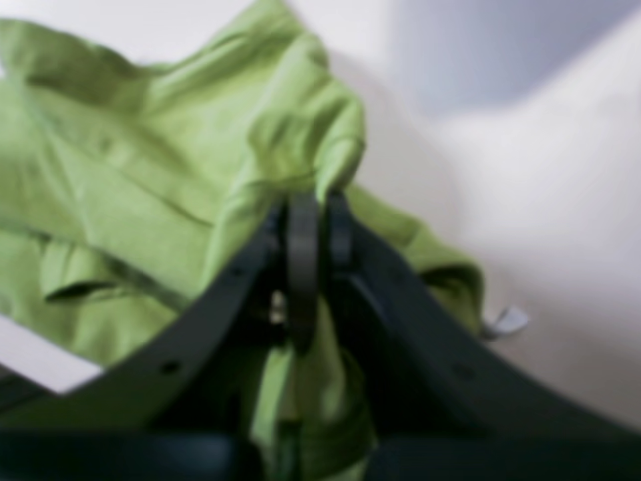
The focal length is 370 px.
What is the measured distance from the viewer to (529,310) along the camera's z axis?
151mm

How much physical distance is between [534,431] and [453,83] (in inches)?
5.52

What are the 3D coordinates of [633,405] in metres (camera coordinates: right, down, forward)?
(0.124, 0.066, 0.145)

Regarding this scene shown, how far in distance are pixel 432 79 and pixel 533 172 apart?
0.056 meters

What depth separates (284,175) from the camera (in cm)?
13.6

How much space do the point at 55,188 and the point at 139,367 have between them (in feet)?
0.489

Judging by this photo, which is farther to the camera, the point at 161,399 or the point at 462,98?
the point at 462,98

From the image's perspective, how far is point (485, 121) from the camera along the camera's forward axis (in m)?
0.150

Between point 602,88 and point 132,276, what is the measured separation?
20.9 cm

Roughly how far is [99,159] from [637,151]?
21.8 centimetres

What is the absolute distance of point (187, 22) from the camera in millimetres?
170

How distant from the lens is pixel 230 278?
0.081 metres

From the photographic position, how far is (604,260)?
0.476ft

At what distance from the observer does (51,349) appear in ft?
0.627

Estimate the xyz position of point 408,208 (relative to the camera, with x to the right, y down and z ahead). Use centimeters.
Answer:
(3.8, -1.4, 15.7)

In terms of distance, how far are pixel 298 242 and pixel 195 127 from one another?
9.7cm

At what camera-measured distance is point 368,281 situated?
0.263ft

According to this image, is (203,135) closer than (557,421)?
No

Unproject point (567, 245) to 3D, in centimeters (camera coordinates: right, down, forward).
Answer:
(9.8, 0.2, 14.7)

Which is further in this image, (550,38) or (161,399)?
(550,38)

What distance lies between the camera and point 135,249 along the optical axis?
0.152 metres
